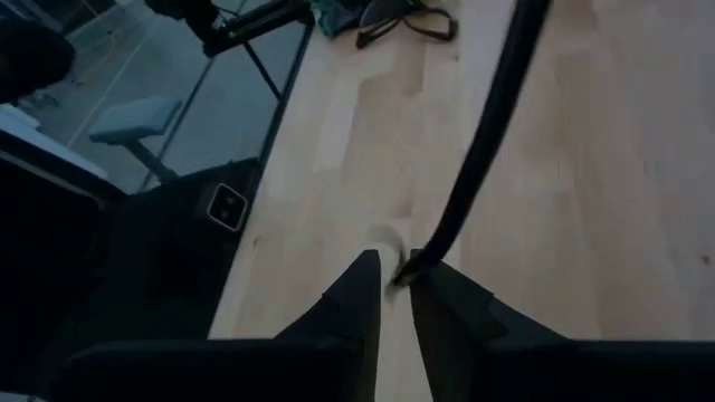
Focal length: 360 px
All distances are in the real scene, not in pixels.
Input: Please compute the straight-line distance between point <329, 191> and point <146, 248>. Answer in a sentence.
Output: The direct distance between point <329, 191> and point <146, 248> works out to 19.4 inches.
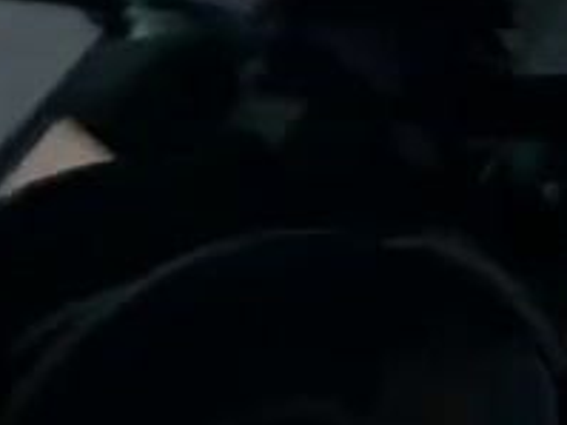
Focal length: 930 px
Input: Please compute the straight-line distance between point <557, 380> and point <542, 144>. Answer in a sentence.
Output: The direct distance between point <557, 380> and point <542, 144> works out to 2.3 inches.
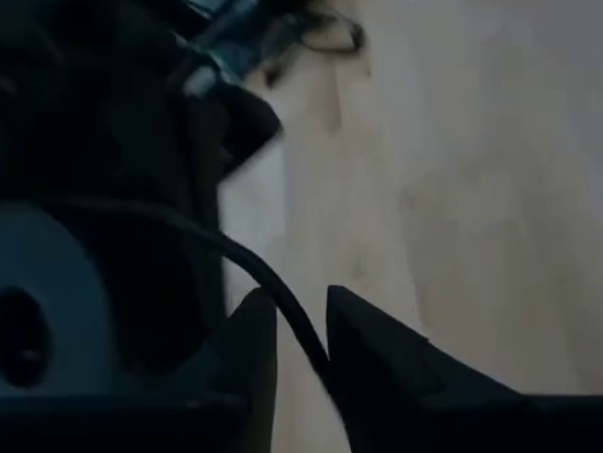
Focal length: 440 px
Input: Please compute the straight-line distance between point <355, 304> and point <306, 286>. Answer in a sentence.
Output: The direct distance between point <355, 304> and point <306, 286> works out to 12.9 inches.
